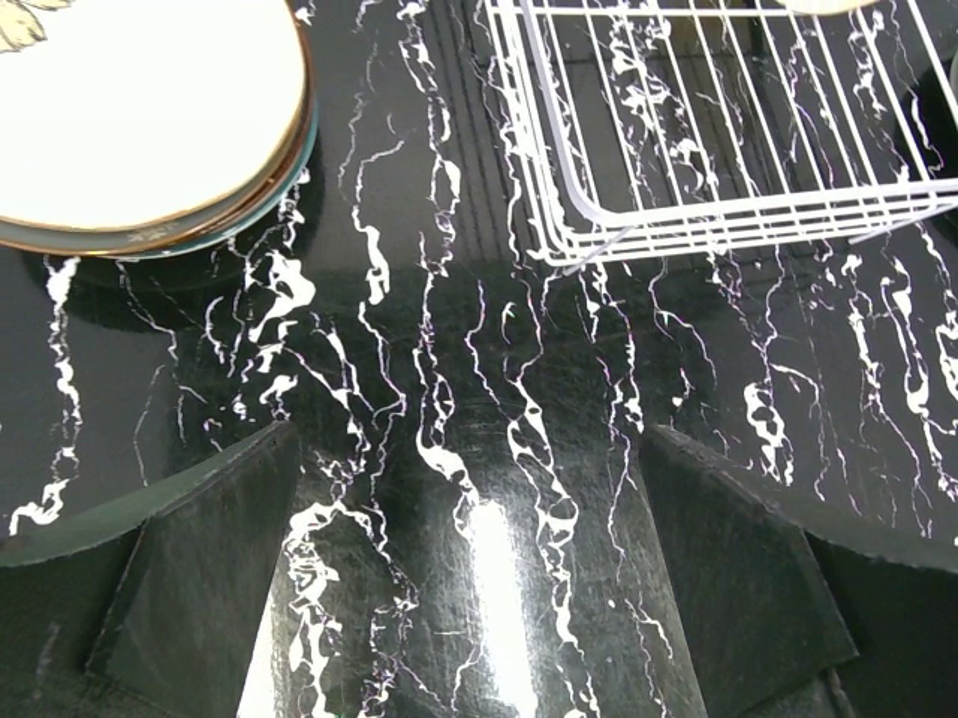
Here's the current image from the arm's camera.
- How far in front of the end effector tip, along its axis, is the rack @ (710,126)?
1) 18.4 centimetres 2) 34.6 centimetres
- 2) 34.6 centimetres
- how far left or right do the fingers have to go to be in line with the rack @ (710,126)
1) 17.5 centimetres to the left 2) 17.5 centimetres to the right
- 2) 17.5 centimetres to the right
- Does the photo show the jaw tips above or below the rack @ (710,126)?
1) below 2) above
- 1) below
